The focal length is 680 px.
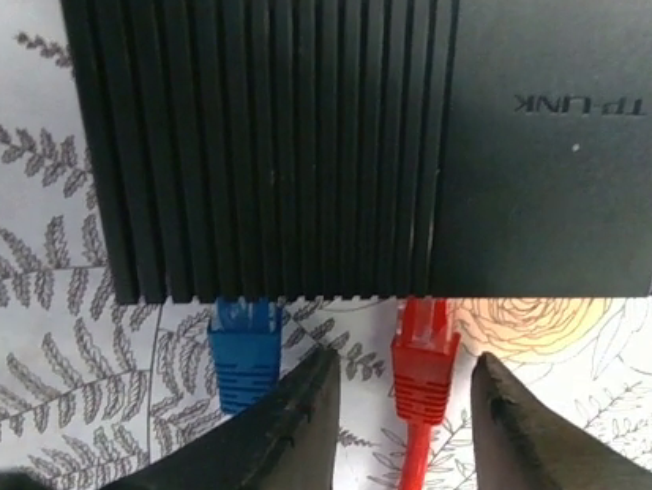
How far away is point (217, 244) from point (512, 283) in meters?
0.05

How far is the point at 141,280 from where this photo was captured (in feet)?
0.36

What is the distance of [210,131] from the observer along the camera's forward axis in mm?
97

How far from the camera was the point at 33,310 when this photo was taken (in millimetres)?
145

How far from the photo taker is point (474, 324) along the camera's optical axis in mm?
146

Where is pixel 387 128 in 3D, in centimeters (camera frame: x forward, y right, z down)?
(9.7, 0.9, -1.6)

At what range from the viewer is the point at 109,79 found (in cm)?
9.4

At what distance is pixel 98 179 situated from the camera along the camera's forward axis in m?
0.10

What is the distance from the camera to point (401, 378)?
13.8 centimetres

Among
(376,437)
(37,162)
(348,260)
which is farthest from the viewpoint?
(376,437)

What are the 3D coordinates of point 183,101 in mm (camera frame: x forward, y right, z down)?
(95, -19, -19)

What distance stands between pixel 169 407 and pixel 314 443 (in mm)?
55

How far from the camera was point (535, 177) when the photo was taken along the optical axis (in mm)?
100

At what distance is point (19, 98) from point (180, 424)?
3.03 inches

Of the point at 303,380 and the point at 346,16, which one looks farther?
the point at 303,380

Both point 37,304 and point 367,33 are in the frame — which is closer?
point 367,33

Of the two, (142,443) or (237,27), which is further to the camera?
(142,443)

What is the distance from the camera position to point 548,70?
9.3cm

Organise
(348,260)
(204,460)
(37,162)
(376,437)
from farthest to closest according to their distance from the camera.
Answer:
(376,437) > (37,162) > (348,260) > (204,460)

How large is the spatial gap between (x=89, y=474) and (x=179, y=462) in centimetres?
9.2

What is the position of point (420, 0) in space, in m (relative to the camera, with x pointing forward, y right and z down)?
(0.089, 0.013, -0.032)

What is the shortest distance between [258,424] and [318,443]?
0.82 inches

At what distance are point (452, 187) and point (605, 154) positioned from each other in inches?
0.93
